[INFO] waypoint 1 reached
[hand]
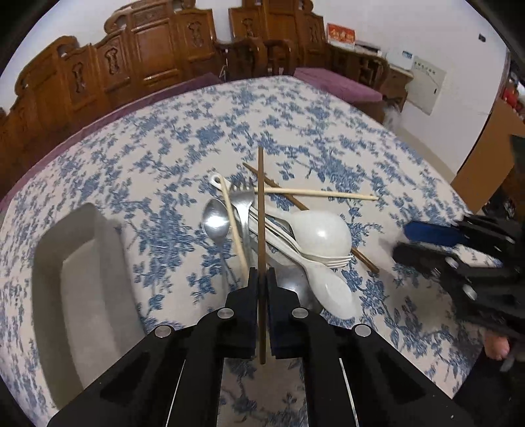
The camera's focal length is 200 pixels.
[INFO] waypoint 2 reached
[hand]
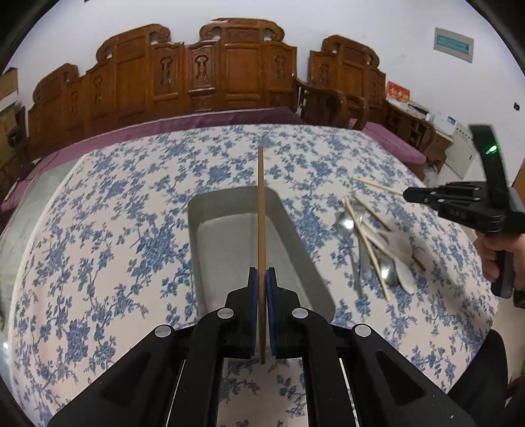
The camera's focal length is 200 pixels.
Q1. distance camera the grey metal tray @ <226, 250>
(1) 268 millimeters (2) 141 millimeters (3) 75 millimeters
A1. 1

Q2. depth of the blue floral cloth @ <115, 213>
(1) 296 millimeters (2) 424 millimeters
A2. 1

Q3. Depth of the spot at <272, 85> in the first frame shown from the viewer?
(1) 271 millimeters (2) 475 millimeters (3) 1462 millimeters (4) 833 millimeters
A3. 2

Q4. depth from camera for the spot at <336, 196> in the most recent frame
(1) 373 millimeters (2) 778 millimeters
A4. 1

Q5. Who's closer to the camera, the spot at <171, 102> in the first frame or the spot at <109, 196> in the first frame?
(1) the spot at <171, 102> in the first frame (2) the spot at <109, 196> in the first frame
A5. 2

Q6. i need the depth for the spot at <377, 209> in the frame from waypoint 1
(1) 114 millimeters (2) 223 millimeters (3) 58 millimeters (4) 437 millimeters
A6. 2

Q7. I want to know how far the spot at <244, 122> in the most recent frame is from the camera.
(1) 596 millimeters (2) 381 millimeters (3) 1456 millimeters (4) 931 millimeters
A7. 4

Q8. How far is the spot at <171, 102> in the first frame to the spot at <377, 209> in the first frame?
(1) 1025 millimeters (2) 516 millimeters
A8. 2

